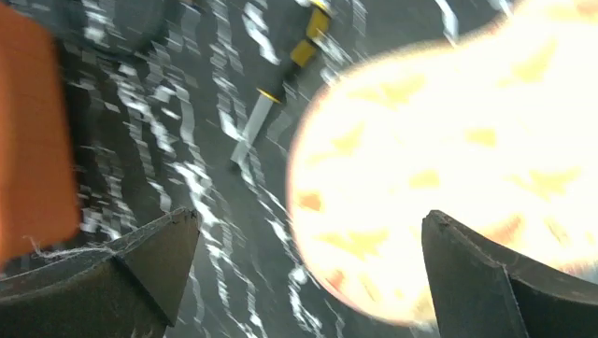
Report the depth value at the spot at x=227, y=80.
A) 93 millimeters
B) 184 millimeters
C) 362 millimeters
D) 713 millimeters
C)
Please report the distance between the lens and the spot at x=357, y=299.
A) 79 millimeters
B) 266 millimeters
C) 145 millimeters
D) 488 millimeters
B)
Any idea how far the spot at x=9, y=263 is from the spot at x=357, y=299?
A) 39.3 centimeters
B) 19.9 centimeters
A)
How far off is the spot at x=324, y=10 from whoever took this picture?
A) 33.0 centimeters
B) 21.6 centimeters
A)
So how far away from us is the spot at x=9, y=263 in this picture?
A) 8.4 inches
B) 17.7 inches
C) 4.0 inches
B)
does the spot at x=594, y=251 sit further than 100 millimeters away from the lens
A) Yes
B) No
A)
